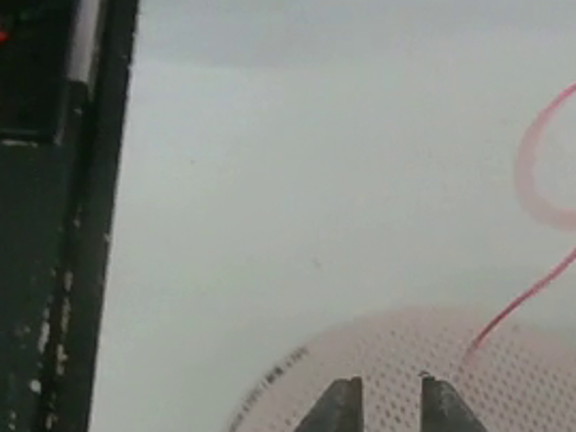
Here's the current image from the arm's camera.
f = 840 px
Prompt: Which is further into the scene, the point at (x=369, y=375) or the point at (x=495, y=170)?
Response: The point at (x=495, y=170).

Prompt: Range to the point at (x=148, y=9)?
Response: Approx. 51.9 centimeters.

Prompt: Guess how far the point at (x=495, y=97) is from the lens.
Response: Approx. 50.3 centimeters.

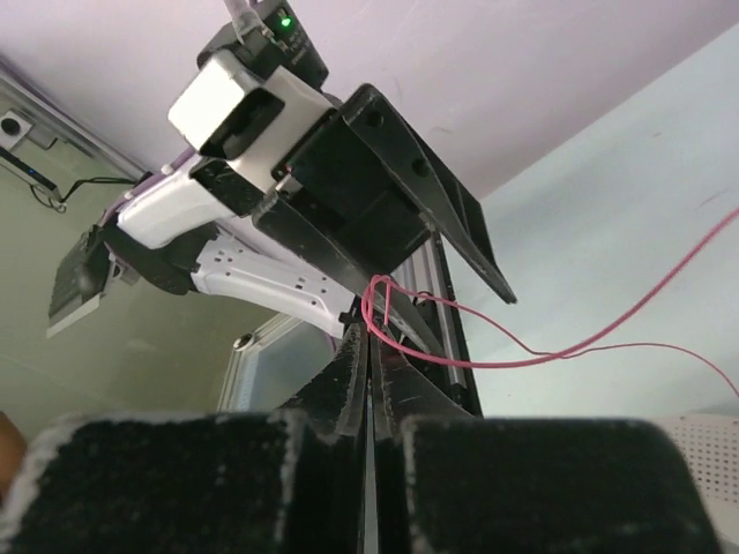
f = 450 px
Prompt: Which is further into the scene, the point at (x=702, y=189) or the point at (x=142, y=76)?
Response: The point at (x=142, y=76).

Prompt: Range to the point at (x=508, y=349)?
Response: Approx. 54.0 centimeters.

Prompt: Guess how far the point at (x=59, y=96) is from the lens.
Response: Approx. 67.4 centimeters.

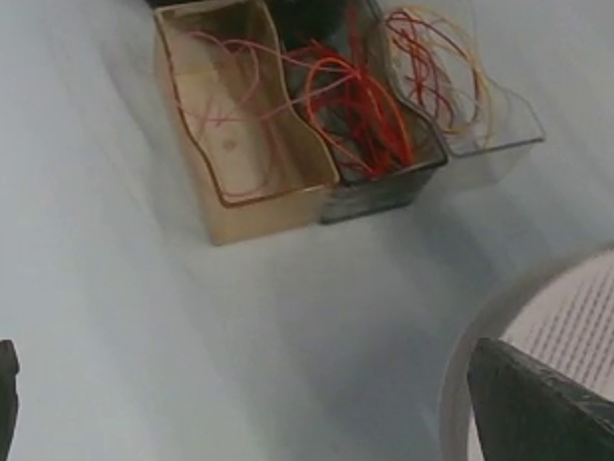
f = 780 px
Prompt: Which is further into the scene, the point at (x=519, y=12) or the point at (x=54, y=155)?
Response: The point at (x=519, y=12).

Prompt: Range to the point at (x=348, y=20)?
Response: Approx. 58.7 centimeters.

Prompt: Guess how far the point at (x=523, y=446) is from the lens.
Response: Approx. 12.3 centimeters.

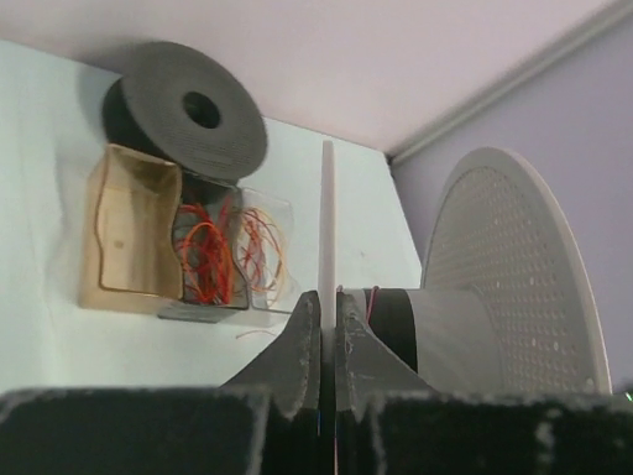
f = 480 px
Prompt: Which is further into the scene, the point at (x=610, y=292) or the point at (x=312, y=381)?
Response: The point at (x=610, y=292).

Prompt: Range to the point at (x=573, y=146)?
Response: Approx. 82.1 centimeters.

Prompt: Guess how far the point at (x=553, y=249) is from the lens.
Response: Approx. 12.8 centimeters.

